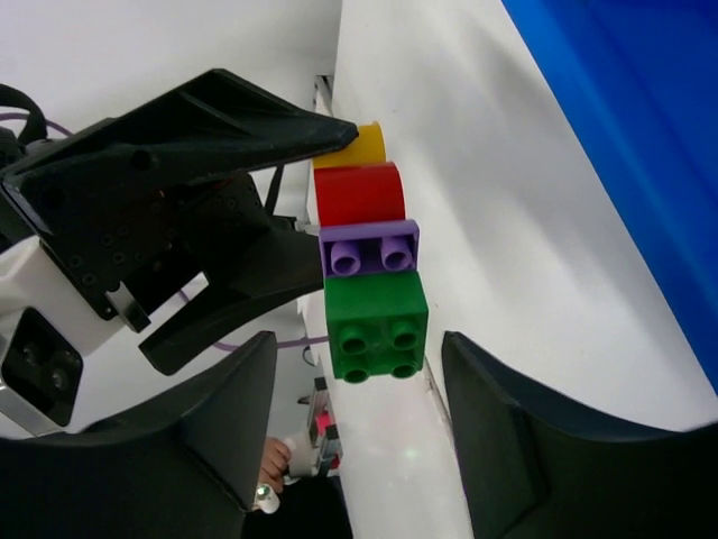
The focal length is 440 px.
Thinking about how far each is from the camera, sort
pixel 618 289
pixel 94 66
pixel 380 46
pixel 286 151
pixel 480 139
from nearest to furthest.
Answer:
pixel 286 151, pixel 618 289, pixel 480 139, pixel 380 46, pixel 94 66

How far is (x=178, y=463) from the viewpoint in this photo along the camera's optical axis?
2.59 inches

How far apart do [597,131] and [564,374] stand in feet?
0.592

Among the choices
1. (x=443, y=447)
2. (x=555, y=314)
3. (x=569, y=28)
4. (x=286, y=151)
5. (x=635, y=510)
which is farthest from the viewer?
(x=443, y=447)

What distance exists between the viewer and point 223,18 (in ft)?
2.107

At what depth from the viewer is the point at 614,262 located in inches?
8.31

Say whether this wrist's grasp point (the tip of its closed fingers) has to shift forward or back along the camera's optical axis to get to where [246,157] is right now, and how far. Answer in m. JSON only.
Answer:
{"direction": "forward", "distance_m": 0.023}

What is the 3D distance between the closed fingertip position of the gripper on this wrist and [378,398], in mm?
476

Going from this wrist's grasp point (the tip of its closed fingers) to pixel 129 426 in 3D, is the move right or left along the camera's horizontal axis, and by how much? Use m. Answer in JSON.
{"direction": "left", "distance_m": 0.036}

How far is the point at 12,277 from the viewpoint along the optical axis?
17.4 centimetres

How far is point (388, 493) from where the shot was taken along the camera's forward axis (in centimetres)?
60.9

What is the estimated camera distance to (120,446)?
52 mm

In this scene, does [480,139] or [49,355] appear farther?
[480,139]

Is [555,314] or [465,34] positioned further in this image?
[465,34]

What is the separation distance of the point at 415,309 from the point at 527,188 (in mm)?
167

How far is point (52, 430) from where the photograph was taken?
0.176m

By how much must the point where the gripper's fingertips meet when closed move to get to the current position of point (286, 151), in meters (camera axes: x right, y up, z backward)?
(-0.029, 0.070, -0.023)

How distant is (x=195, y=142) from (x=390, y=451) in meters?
0.505

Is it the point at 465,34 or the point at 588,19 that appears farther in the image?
the point at 465,34

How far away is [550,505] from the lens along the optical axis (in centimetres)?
6.3

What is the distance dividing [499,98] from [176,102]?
195mm

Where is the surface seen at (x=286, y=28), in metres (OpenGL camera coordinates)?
(-0.125, 0.380, -0.676)

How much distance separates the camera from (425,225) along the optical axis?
0.409 m

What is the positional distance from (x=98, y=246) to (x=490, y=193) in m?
0.235

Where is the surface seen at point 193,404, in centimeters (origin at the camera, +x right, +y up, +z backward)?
(-3.3, -2.5, -8.3)

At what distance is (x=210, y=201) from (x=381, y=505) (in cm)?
58.0

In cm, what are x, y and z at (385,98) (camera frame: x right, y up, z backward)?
(1.9, 18.8, -47.0)
